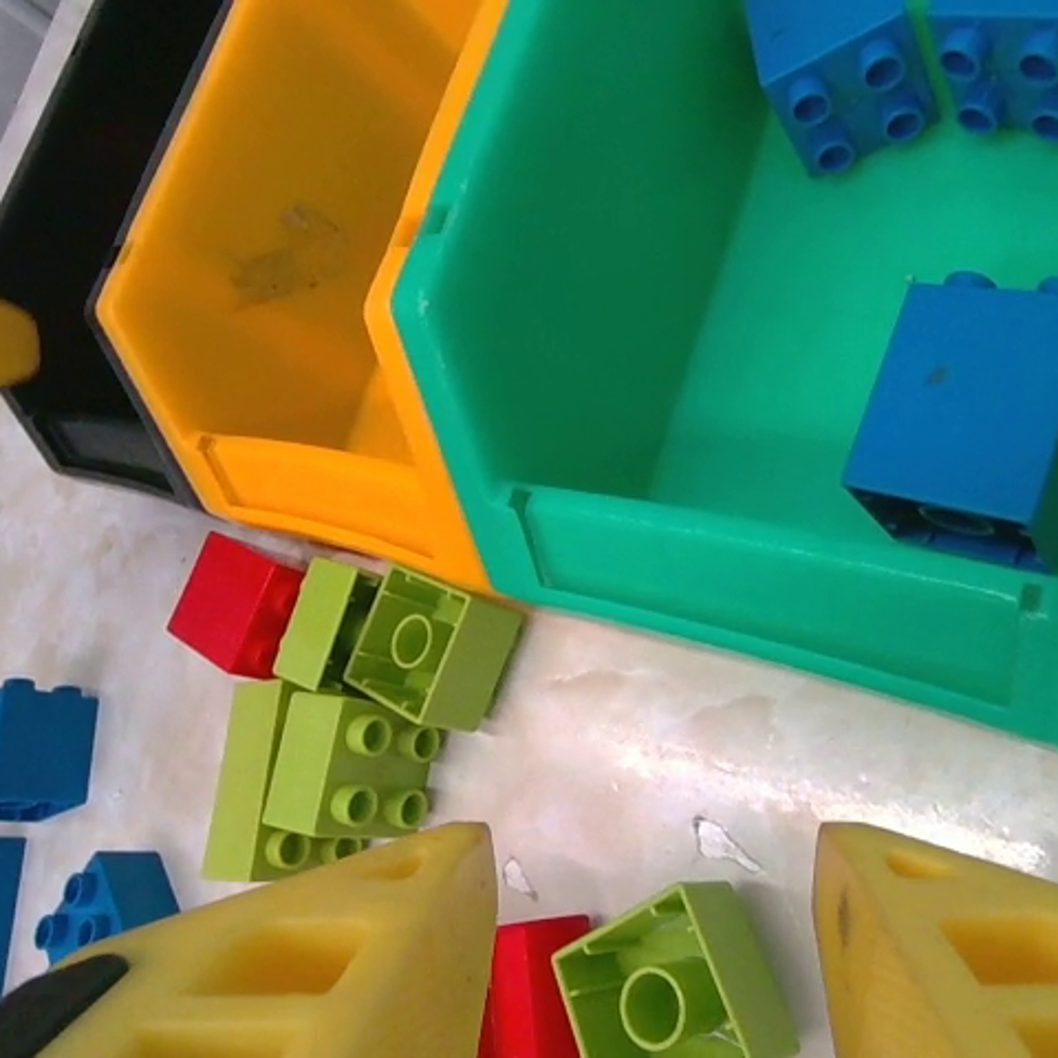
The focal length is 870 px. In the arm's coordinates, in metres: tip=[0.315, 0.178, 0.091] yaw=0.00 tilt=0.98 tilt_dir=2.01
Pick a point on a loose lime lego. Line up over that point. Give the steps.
Loose lime lego: pixel (673, 981)
Going straight down, the gripper lands at: (893, 878)
Offset right in the picture ~ -0.032 m
Offset up in the picture ~ -0.017 m
Picture right, in the arm's axes = (cos(yaw), sin(yaw)) = (cos(0.00), sin(0.00)) = (1.000, 0.000)
Picture up, in the arm's axes = (-sin(yaw), cos(yaw)) = (0.000, 1.000)
Move = offset right * picture right + offset up * picture up = -0.032 * (1.000, 0.000) + (-0.017) * (0.000, 1.000) = (-0.032, -0.017) m
Goal = tip + move = (0.315, 0.178) + (-0.032, -0.017) = (0.283, 0.161) m
Length of the move = sqrt((-0.032)**2 + (-0.017)**2) = 0.036 m
Lined up to begin with (within 0.02 m)? 0.036 >= 0.02, so no
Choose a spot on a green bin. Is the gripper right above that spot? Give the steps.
Green bin: pixel (673, 333)
Going straight down, the gripper lands at: (893, 878)
Offset right in the picture ~ -0.032 m
Offset up in the picture ~ 0.118 m
Picture right, in the arm's axes = (cos(yaw), sin(yaw)) = (cos(0.00), sin(0.00)) = (1.000, 0.000)
Picture up, in the arm's axes = (-sin(yaw), cos(yaw)) = (0.000, 1.000)
Move = offset right * picture right + offset up * picture up = -0.032 * (1.000, 0.000) + 0.118 * (0.000, 1.000) = (-0.032, 0.118) m
Goal = tip + move = (0.315, 0.178) + (-0.032, 0.118) = (0.283, 0.296) m
Length of the move = sqrt((-0.032)**2 + 0.118**2) = 0.122 m
Lined up (within 0.02 m)? 0.122 >= 0.02, so no
